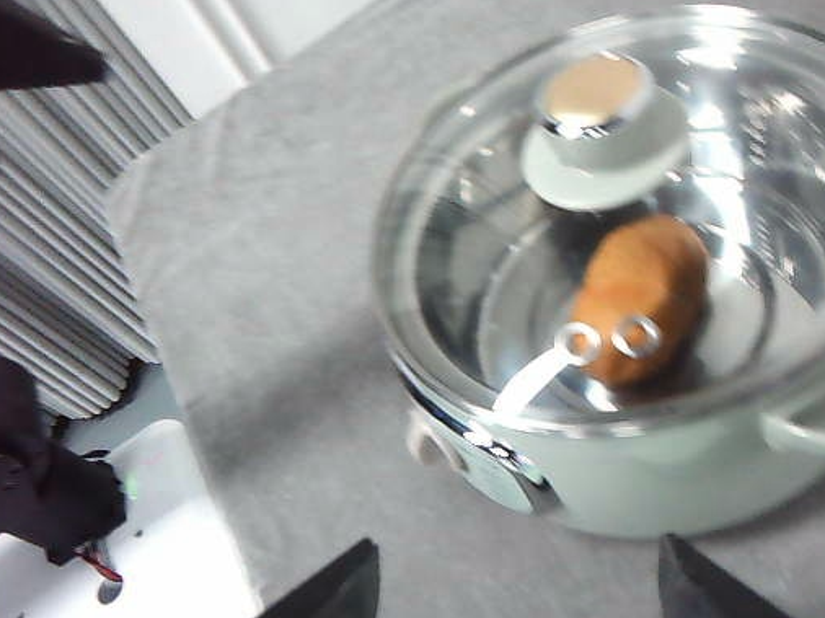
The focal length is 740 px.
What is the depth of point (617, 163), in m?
0.29
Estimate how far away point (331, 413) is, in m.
0.49
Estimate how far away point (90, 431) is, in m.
1.65
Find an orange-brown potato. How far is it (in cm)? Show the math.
Location: (649, 268)
Edge pixels: (600, 379), (679, 220)
Size in the image = √((679 - 600)² + (379 - 220)²) = 178 px
Physical size ≈ 8.9 cm
Distance = focal length · physical size / size in the image = 740 · 8.9 / 178 = 37.0 cm
